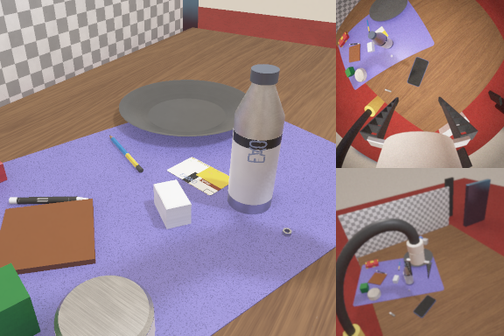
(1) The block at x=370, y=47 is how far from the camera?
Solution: roughly 0.347m
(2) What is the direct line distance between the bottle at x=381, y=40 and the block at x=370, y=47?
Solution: roughly 0.153m
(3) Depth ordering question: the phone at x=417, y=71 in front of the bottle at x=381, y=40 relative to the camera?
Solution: no
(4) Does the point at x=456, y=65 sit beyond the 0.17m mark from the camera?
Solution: yes
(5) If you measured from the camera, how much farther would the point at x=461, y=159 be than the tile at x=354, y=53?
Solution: roughly 1.068m
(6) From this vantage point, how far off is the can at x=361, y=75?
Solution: roughly 0.382m
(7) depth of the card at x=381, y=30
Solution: roughly 0.351m
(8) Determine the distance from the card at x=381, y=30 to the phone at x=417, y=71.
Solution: roughly 0.319m
